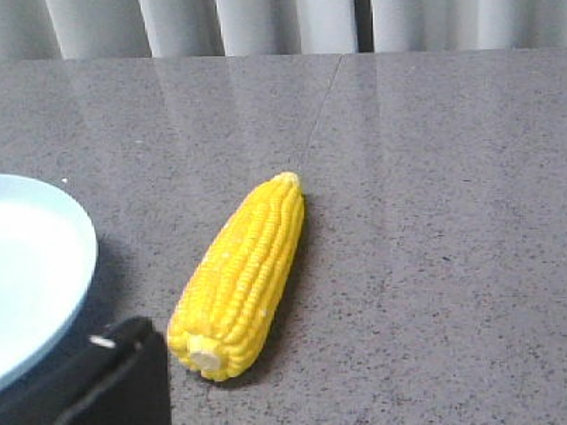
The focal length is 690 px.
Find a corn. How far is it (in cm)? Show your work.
Position in the image: (227, 304)
Edges: (205, 253), (282, 291)
Size in pixels = √((282 - 205)² + (291 - 253)²) = 86 px
True size ≈ 4.9 cm
Depth = focal length × true size / size in pixels = 690 × 4.9 / 86 = 39.3 cm
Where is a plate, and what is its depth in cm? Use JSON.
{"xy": [9, 245], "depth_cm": 48.0}
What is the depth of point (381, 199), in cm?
51.6
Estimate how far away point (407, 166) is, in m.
0.55
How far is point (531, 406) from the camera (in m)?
0.35
